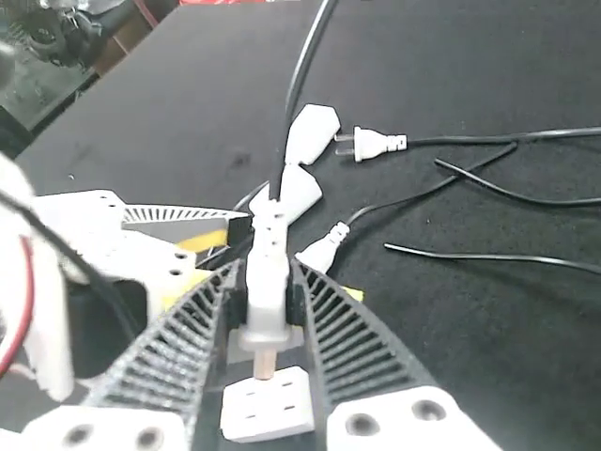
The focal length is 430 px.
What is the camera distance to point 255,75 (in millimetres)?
458

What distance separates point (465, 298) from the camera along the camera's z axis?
235 mm

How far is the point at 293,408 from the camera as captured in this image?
0.702ft

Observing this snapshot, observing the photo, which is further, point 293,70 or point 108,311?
point 293,70

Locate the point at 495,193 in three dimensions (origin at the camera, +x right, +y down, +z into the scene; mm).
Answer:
(124, -16, 266)

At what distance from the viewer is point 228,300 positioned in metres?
0.115

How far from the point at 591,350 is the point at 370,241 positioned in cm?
12.8

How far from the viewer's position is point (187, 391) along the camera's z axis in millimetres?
83

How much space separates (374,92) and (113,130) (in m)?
0.317

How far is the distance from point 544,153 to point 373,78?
0.164m

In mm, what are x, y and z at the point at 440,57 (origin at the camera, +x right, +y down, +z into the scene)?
(123, -136, 360)

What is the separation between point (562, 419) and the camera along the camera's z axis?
0.187m

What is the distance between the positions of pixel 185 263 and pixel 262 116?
296mm

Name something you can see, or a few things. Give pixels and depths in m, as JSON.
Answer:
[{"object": "white outlet socket", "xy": [265, 407], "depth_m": 0.219}, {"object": "white two-prong plug", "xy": [265, 311], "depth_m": 0.122}]

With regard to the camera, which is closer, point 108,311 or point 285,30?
point 108,311

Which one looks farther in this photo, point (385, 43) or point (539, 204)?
point (385, 43)

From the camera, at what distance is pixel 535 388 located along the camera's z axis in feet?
0.649

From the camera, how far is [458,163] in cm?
28.9
